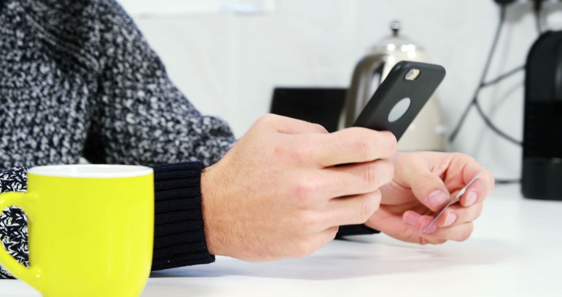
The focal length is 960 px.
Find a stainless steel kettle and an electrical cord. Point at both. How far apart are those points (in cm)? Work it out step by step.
Stainless steel kettle: pixel (372, 78), depth ≈ 132.9 cm
Electrical cord: pixel (487, 84), depth ≈ 142.6 cm
Gap in the image plane ≈ 18.0 cm
Depth gap = 142.6 − 132.9 = 9.7 cm
Straight-line distance = √(gap in the image plane² + depth gap²) = √(18.0² + 9.7²) = 20.4 cm
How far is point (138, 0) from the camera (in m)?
1.646
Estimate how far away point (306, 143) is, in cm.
79.0
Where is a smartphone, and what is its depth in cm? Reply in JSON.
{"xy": [401, 97], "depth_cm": 78.4}
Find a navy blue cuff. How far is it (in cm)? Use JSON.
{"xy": [178, 217], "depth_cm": 82.3}
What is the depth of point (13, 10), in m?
1.046
